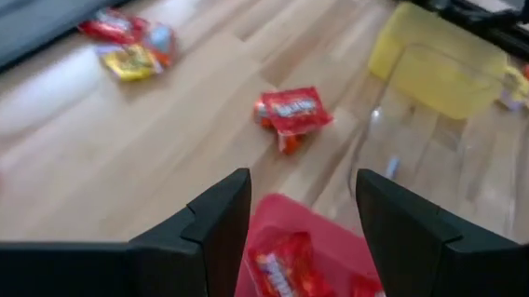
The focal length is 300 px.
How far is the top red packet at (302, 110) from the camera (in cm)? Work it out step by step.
Physical span ≈ 7.6 cm
Edge pixels: (267, 115), (323, 108)
Span in pixels = √((323 − 267)² + (115 − 108)²) = 56 px
Depth = focal length × physical span / span in pixels = 300 × 7.6 / 56 = 40.7 cm
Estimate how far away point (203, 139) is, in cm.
37.9
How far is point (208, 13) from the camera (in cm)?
49.9
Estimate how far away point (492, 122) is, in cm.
48.1
